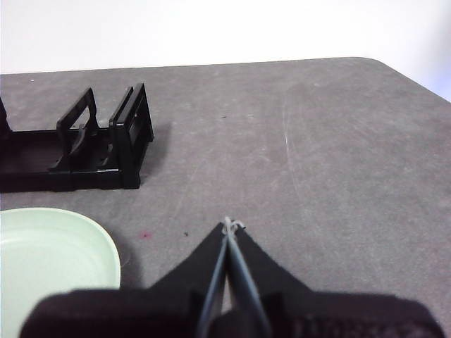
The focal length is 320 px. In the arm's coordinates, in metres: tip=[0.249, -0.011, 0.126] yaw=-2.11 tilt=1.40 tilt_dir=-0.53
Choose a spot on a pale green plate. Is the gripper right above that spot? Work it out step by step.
Pale green plate: at (57, 250)
Going straight down, the gripper lands: below the picture
Gap right in the picture ≈ -0.149 m
Gap up in the picture ≈ 0.097 m
Picture right, in the arm's axes = (cos(yaw), sin(yaw)) = (cos(-2.11), sin(-2.11)) = (-0.513, -0.858)
Picture up, in the arm's axes = (-sin(yaw), cos(yaw)) = (0.858, -0.513)
Move = gap right × picture right + gap up × picture up = -0.149 × (-0.513, -0.858) + 0.097 × (0.858, -0.513) = (0.160, 0.078) m
Goal = tip + move = (0.249, -0.011) + (0.160, 0.078) = (0.409, 0.067) m
Distance to move = √(0.160² + 0.078²) = 0.178 m
Lined up (within 0.02 m)? 0.178 ≥ 0.02, so no
